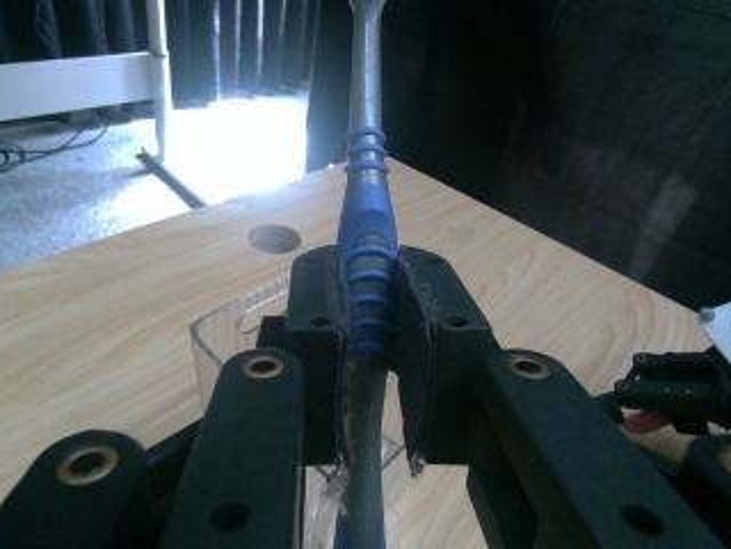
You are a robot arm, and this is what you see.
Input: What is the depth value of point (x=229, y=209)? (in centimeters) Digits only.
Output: 49.8
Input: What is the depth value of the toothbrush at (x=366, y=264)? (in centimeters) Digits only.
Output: 10.5
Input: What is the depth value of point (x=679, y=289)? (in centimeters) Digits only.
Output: 124.3
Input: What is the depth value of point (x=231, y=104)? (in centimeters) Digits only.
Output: 247.8
